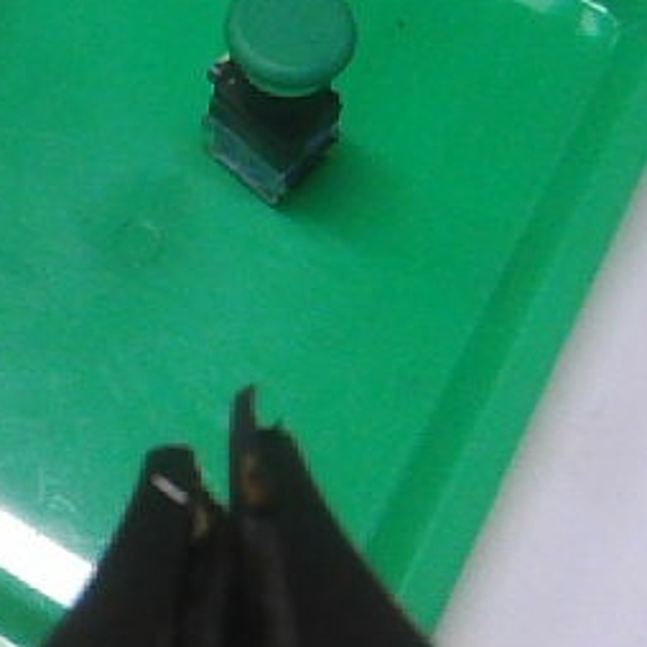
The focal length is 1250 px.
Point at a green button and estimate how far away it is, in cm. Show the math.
Position in the image: (291, 29)
Edge pixels: (227, 36), (355, 36)
Span in the image = 355 - 227 = 128 px
True span ~ 3.6 cm
Depth = focal length * true span / span in the image = 1250 * 3.6 / 128 = 35.2 cm
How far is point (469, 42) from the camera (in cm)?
44.9
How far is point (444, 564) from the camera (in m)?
0.338
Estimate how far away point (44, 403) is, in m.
0.376
